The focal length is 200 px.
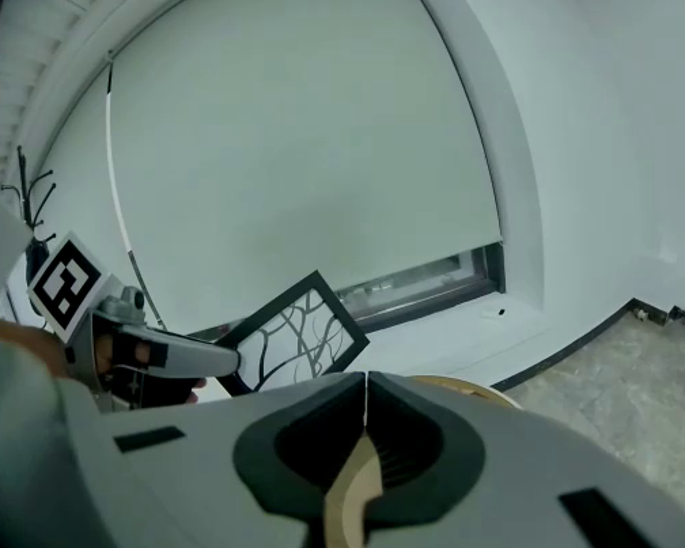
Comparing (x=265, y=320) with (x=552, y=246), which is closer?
(x=265, y=320)

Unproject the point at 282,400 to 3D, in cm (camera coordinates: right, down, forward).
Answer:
(-2.4, 4.7, 7.0)

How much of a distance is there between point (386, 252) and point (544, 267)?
58.6 cm

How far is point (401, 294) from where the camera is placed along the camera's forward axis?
1.092m

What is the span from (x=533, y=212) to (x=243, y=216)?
103.4cm

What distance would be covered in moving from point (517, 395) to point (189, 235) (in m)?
1.594

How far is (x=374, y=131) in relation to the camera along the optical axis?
24.76 inches

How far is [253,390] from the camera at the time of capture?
0.180 m

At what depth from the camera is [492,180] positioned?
0.644 metres

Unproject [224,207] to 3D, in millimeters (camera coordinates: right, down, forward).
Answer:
(-453, -251, 730)

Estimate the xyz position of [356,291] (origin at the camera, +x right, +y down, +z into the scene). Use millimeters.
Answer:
(85, 107, 1239)

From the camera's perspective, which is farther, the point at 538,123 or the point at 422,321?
the point at 422,321

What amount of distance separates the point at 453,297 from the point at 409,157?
64.5 centimetres

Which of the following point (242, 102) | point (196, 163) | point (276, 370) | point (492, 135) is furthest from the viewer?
point (196, 163)

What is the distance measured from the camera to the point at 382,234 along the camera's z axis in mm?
720

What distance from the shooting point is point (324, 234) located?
0.733m

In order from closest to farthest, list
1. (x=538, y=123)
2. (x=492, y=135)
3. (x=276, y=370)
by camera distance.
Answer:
(x=276, y=370) < (x=538, y=123) < (x=492, y=135)

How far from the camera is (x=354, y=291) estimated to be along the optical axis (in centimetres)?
124.0

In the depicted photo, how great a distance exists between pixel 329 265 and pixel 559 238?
0.855 meters

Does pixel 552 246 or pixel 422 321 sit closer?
pixel 552 246

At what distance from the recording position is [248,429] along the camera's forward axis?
0.174ft

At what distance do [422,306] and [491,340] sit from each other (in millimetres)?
345

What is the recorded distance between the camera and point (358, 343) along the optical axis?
23.9 centimetres
